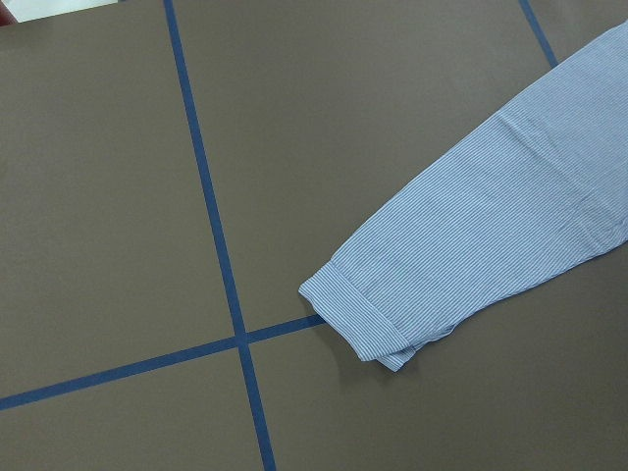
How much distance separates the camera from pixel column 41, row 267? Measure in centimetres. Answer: roughly 42.8 cm
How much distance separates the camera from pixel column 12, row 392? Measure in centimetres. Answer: roughly 39.7 cm
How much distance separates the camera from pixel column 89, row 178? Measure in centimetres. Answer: roughly 45.4 cm
